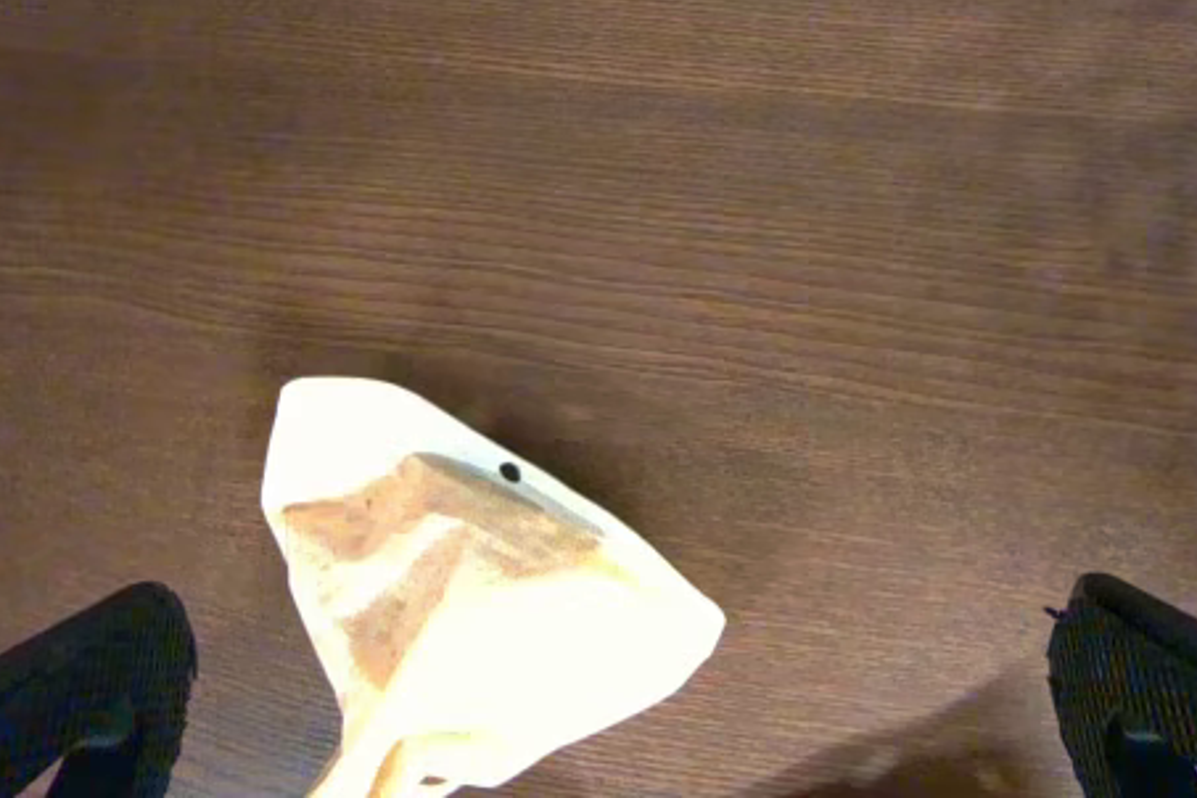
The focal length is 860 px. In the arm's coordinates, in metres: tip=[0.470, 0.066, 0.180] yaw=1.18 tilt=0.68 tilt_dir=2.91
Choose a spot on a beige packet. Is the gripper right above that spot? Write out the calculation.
Beige packet: at (508, 624)
Spot straight below the gripper: (712, 554)
Error right in the picture ~ -0.053 m
Error up in the picture ~ -0.018 m
Picture right, in the arm's axes = (cos(yaw), sin(yaw)) = (cos(1.18), sin(1.18)) = (0.381, 0.925)
Picture up, in the arm's axes = (-sin(yaw), cos(yaw)) = (-0.925, 0.381)
Move = error right * picture right + error up * picture up = -0.053 * (0.381, 0.925) + (-0.018) * (-0.925, 0.381) = (-0.004, -0.056) m
Goal = tip + move = (0.470, 0.066) + (-0.004, -0.056) = (0.466, 0.010) m
Length of the move = sqrt((-0.004)**2 + (-0.056)**2) = 0.056 m
Lined up (within 0.02 m)? 0.056 >= 0.02, so no
